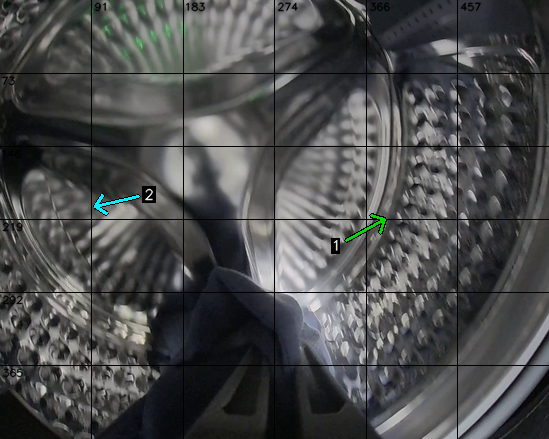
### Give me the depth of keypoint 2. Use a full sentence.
Keypoint 2 is at a depth of 15.5 centimeters.

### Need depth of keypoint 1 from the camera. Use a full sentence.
The camera sees keypoint 1 at a depth of 28.3 centimeters.

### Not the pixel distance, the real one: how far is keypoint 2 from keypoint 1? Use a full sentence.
distance from keypoint 2 to keypoint 1 is roughly 36.9 centimeters

